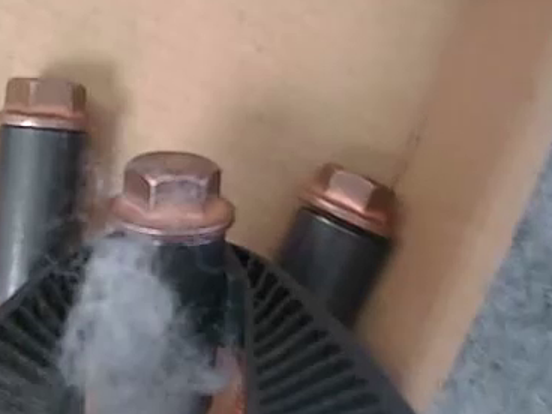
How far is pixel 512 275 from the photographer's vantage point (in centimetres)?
15.8

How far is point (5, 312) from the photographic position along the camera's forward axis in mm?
101

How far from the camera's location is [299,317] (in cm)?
10.7

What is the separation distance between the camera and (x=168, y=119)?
0.143 meters

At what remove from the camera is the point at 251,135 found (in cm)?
14.6

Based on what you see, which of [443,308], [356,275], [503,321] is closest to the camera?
[443,308]

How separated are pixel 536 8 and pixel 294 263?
6.5 cm

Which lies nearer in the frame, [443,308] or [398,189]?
[443,308]

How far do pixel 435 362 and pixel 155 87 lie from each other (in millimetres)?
77

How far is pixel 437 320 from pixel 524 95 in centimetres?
4.0

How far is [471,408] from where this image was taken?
0.514ft

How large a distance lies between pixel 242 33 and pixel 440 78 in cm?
4.4

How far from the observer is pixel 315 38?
147 mm

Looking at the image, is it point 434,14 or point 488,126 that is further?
point 434,14

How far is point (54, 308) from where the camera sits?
0.104 meters

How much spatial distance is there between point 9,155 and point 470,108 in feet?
0.289

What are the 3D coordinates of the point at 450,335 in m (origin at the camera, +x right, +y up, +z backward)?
(0.028, -0.020, -0.114)

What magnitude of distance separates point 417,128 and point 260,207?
0.039 meters

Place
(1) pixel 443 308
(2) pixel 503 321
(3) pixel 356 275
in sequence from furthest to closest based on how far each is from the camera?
(2) pixel 503 321
(3) pixel 356 275
(1) pixel 443 308

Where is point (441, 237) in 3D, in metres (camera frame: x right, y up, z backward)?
(0.029, -0.005, -0.123)

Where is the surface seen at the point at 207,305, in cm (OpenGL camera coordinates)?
(-1.1, -1.6, -10.8)

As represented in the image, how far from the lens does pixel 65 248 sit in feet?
0.428

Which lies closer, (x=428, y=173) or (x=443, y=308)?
(x=443, y=308)
